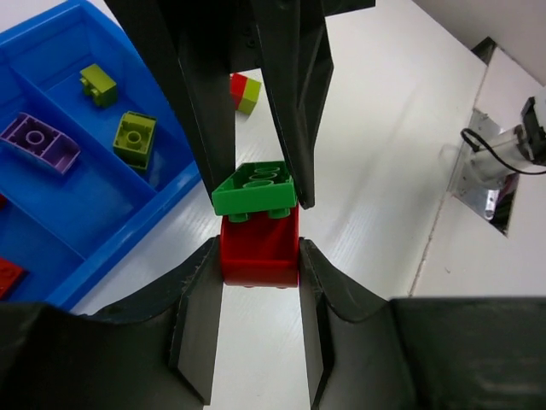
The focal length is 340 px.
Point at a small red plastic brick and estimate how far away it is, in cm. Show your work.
Position in the image: (258, 247)
Endpoints: (220, 246), (298, 246)
Apparent size = 298 − 220 = 78 px
Real size ≈ 3.2 cm
Depth = focal length × real size ÷ apparent size = 340 × 3.2 ÷ 78 = 13.9 cm
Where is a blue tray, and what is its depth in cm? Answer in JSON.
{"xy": [69, 226], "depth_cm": 32.8}
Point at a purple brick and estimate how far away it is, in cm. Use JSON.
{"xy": [27, 134], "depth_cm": 29.8}
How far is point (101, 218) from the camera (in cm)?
34.0
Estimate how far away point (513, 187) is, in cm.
58.3
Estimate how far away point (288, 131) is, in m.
0.13
